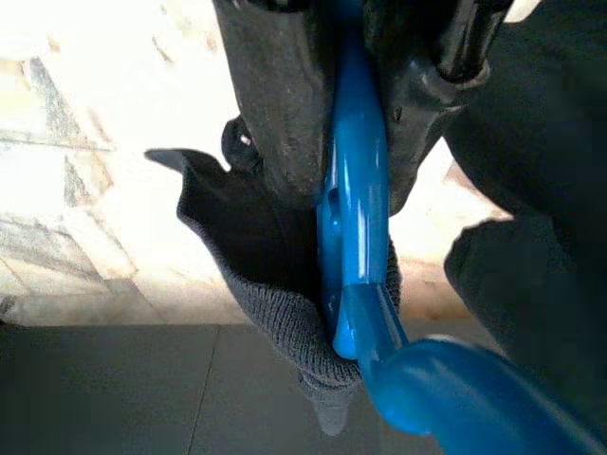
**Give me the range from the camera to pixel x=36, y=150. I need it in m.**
~1.043 meters.

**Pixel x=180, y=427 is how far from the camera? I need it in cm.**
~86.3 centimeters.

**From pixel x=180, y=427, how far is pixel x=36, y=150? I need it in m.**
~0.820 meters.

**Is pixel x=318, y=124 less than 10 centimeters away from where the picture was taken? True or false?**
True.

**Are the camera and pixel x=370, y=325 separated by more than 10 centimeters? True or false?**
False.

